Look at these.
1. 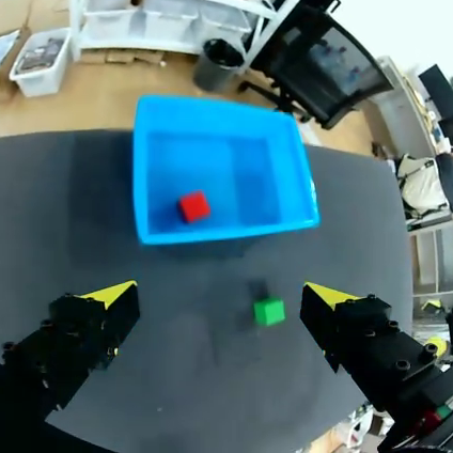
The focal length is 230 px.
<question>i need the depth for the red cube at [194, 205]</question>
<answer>10.4 inches</answer>
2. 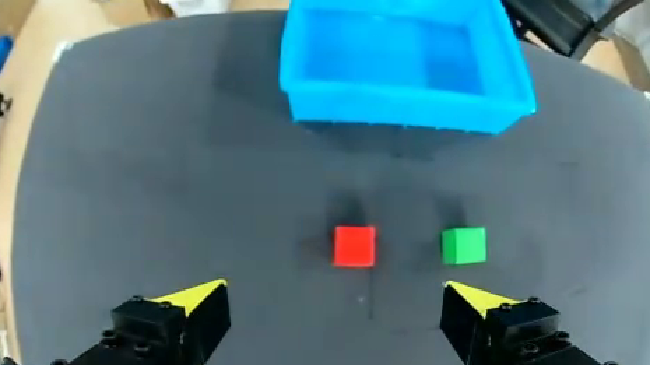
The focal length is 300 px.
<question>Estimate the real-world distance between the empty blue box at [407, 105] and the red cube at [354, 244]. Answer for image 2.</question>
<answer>4.8 inches</answer>
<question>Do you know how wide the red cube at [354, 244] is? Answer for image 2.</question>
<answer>1.3 inches</answer>
